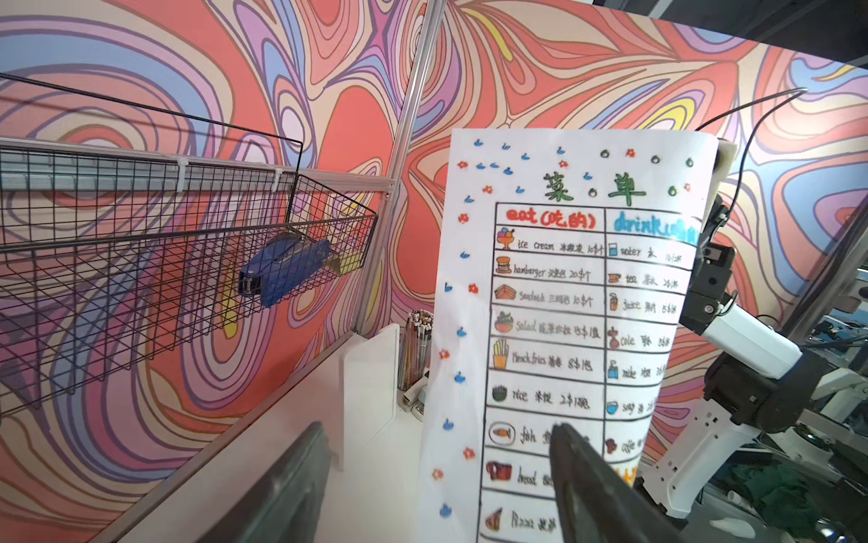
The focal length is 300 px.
If the camera pans steadily, which direction, left or right, makes the blue stapler drop out of view soonest?
=> right
Assuming grippers parked at each side edge of the image and the closer one picks things up, will the right gripper pick up the blue stapler?
=> no
